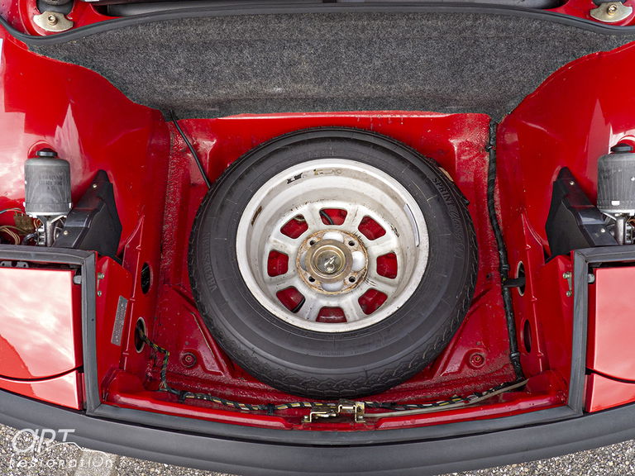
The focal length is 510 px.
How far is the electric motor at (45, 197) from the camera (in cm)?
100.0
